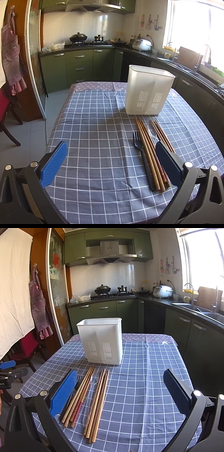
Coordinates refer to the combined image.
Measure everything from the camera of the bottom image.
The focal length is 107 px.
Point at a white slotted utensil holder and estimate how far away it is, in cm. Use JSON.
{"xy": [102, 341], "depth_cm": 33.5}
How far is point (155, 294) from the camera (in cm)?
152.5
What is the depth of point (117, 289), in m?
2.135
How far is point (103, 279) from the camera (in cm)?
199.1
